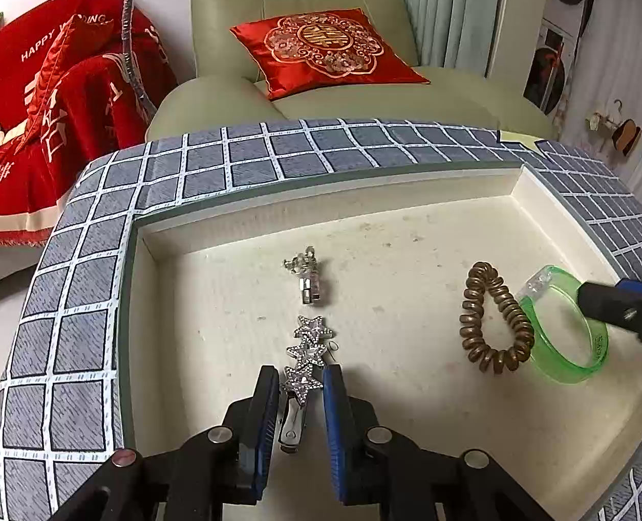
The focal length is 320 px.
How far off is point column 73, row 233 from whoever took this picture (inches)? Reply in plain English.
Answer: Relative to the camera, point column 73, row 233 sits at a depth of 7.4 in.
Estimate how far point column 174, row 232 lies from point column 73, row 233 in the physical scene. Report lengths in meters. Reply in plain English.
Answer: The straight-line distance between point column 73, row 233 and point column 174, row 232 is 0.110 m.
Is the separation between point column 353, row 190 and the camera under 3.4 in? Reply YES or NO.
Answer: NO
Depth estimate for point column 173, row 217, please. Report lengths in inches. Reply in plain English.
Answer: Measured from the camera, point column 173, row 217 is 6.2 in away.
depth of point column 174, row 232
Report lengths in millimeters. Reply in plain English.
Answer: From the lens, point column 174, row 232 is about 162 mm away.
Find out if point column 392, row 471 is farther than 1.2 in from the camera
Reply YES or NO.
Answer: YES
